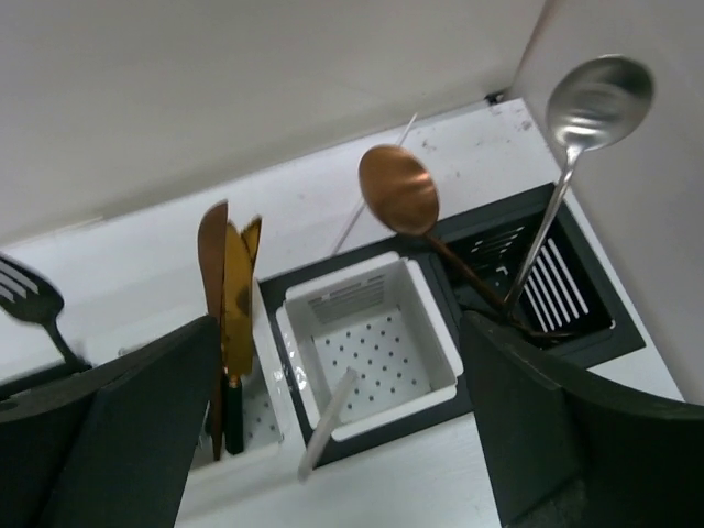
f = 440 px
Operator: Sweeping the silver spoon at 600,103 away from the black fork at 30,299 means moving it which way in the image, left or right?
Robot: Right
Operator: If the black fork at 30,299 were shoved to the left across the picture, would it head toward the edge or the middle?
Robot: The edge
